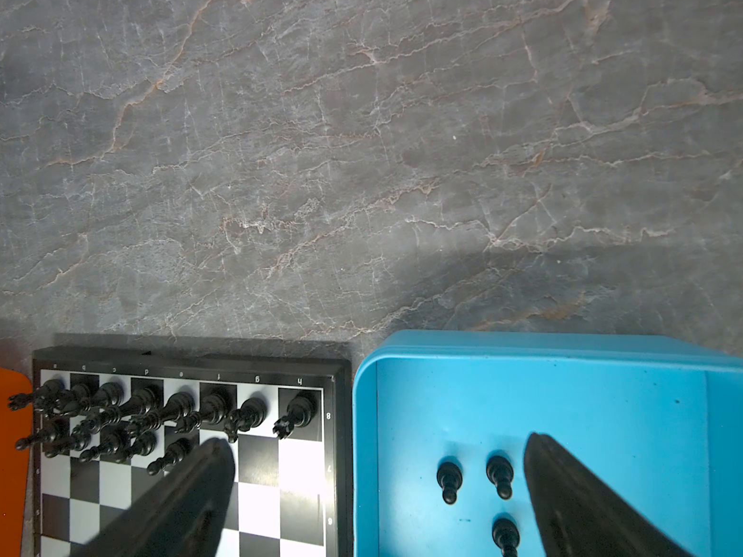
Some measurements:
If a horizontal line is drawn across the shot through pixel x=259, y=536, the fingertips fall above it.
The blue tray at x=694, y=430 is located 19.2 cm from the end effector's fingertips.
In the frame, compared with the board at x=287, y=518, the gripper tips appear higher.
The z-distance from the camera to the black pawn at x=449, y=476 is 19.3 cm.
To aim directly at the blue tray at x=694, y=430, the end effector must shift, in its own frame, down.
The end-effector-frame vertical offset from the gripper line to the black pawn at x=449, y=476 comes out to 10.4 cm down.
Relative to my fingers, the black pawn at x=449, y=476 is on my right.
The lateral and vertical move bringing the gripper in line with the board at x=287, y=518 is 5.7 cm left and 14.7 cm down.
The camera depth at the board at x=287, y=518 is 21.3 cm.
